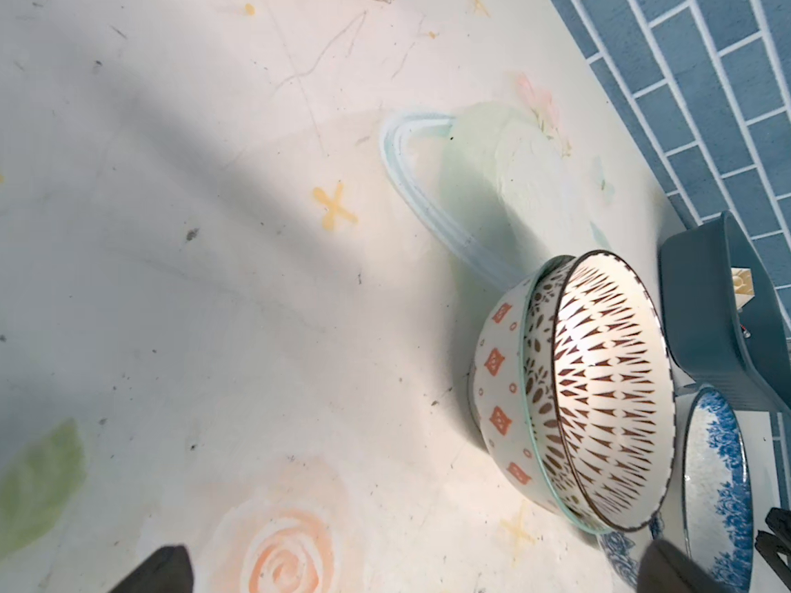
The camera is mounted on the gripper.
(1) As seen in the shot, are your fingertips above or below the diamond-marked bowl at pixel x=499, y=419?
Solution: Below.
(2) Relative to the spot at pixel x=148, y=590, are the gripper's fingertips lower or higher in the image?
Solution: Higher.
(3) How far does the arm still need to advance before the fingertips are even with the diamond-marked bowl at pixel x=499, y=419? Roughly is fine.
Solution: About 3 inches.
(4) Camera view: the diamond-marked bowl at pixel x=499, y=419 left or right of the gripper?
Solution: Right.
